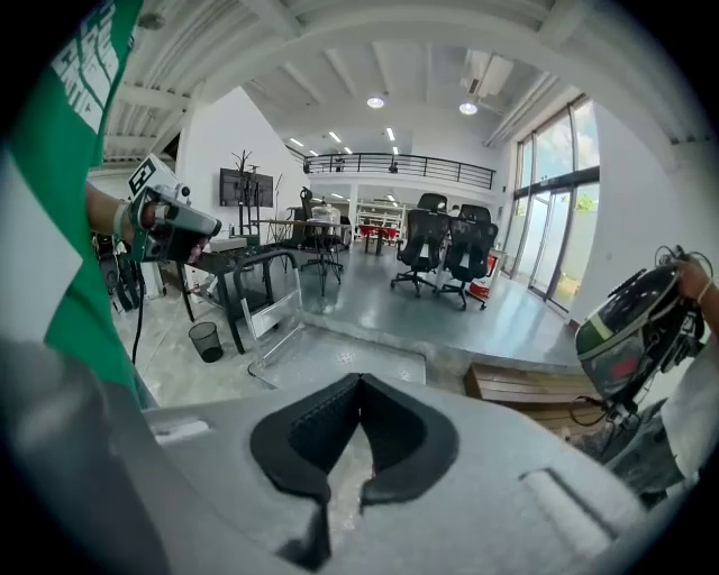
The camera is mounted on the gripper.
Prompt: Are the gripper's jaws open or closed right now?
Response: Closed, with the tips touching

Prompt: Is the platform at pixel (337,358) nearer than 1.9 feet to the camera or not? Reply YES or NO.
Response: NO

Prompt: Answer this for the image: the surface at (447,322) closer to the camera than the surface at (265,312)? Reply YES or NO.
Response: NO

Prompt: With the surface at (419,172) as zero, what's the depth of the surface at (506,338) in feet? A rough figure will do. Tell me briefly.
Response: Close to -13 feet.

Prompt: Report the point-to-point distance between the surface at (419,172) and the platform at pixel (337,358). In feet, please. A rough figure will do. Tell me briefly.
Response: Around 22 feet, point to point.

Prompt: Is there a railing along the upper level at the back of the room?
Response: Yes, a dark one

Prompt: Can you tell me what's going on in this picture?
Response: A fisheye view over a gripper's black jaws shows a bright, high-ceilinged office with desks and rolling chairs, while people at the left and right edges hold equipment.

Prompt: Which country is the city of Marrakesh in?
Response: Marrakesh is in Morocco.

